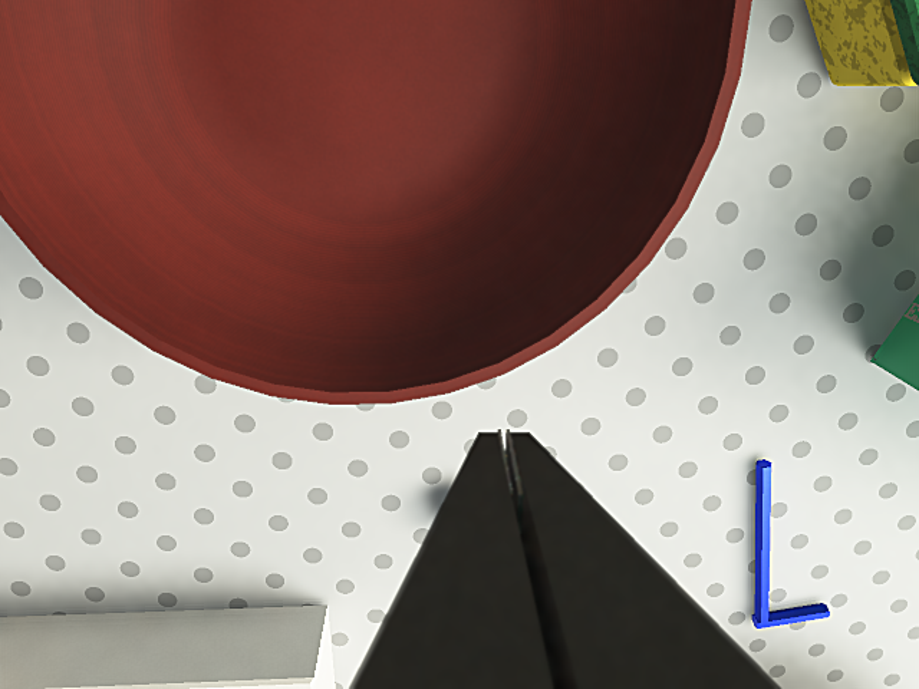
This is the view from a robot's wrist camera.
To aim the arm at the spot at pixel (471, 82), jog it 3mm left and 59mm up.
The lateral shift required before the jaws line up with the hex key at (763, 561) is 90mm right.
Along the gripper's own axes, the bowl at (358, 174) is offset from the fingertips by 30mm left, 38mm up and 67mm forward.
